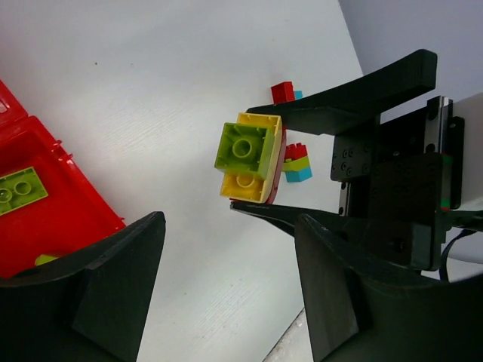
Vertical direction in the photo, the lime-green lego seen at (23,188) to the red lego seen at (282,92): up.
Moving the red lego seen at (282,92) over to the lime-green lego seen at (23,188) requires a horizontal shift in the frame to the left.
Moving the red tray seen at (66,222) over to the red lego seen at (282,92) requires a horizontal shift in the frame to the right.
